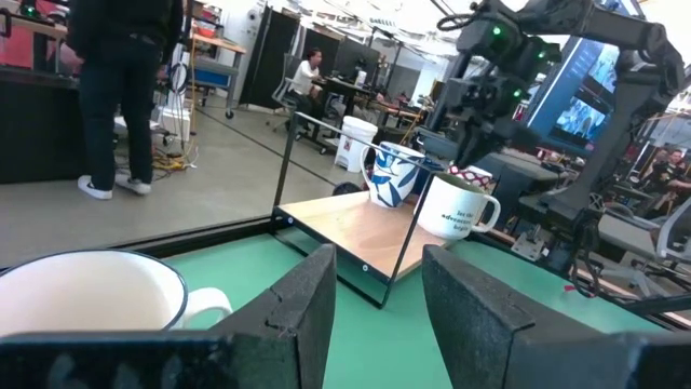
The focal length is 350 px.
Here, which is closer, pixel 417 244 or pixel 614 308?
pixel 417 244

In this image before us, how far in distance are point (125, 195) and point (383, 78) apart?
3.240 m

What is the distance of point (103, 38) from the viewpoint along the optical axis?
5.095 feet

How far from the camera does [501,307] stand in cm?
6.6

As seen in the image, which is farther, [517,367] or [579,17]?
[579,17]

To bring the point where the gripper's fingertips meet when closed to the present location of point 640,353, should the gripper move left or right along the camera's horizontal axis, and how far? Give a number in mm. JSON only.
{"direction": "right", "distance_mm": 20}

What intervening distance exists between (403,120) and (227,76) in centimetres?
197.4

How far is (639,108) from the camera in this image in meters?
0.571

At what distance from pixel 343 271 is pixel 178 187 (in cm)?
214.8

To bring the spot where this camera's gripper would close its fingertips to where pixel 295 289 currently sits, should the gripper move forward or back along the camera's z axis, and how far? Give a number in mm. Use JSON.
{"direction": "back", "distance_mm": 35}

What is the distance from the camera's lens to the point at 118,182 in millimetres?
2044

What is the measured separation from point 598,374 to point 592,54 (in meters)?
1.087

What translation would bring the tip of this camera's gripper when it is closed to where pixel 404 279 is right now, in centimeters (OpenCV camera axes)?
(6.9, 9.6, 38.4)

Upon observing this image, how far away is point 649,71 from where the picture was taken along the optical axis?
0.563m

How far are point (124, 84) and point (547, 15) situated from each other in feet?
6.214

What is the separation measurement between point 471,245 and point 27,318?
2.173ft

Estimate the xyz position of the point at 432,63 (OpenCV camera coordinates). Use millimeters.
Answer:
(996, -1596, 4137)

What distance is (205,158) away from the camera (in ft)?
9.598

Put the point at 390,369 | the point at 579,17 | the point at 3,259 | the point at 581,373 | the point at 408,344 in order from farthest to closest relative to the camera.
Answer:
the point at 3,259 > the point at 579,17 > the point at 408,344 > the point at 390,369 > the point at 581,373

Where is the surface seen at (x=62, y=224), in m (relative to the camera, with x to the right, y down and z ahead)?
(-1.324, 0.122, 1.598)

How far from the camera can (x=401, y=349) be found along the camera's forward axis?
0.359 m

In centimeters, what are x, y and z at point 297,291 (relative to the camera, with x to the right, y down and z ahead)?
(-1.1, 2.0, 7.3)

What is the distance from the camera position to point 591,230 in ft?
2.072

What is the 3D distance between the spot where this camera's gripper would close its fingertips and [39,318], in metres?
0.167

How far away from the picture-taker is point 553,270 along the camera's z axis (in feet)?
2.242

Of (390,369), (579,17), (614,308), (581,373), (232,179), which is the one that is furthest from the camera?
(232,179)

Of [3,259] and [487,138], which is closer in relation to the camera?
[487,138]
